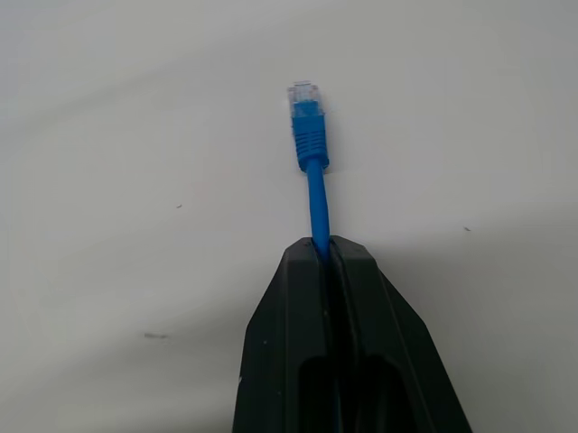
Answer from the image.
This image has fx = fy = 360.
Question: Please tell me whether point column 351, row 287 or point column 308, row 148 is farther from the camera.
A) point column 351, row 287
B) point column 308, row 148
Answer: B)

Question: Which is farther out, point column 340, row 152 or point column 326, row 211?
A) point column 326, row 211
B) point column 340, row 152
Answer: B)

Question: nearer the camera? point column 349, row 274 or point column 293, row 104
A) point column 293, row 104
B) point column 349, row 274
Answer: B)

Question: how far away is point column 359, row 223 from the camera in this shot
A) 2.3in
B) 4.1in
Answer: B)

